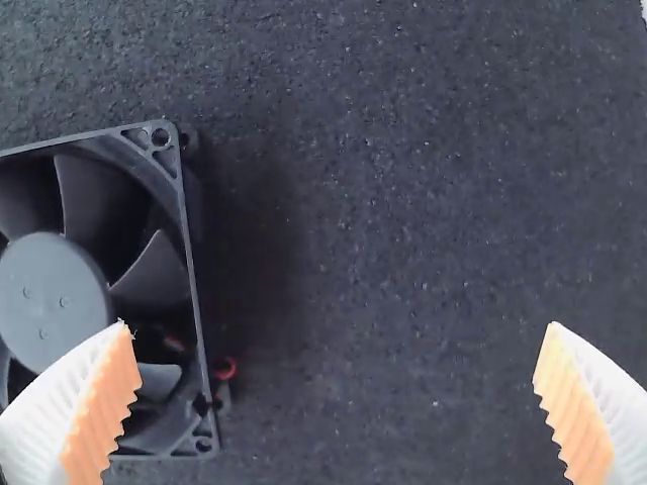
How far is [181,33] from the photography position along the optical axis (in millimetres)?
155

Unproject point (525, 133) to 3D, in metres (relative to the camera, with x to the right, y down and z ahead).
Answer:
(0.063, -0.039, 0.167)

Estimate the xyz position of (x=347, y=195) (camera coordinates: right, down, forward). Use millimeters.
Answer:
(5, -18, 167)

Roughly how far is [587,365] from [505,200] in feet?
0.23

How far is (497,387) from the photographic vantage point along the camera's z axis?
0.595ft

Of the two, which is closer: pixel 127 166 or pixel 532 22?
pixel 127 166

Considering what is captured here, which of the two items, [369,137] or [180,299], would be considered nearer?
[180,299]

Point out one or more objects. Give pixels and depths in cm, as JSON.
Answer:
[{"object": "fan", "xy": [95, 293], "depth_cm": 13.6}]

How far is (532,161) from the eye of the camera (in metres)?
0.17

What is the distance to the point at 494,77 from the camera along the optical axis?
0.16 meters

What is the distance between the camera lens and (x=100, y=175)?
5.38 inches

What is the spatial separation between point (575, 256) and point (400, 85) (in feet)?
0.27

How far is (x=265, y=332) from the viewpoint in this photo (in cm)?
17.3

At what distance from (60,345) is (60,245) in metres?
0.03

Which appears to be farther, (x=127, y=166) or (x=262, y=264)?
(x=262, y=264)

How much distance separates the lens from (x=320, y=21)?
157mm

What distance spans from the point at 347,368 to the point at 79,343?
85mm

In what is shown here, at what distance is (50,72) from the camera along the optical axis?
0.15m
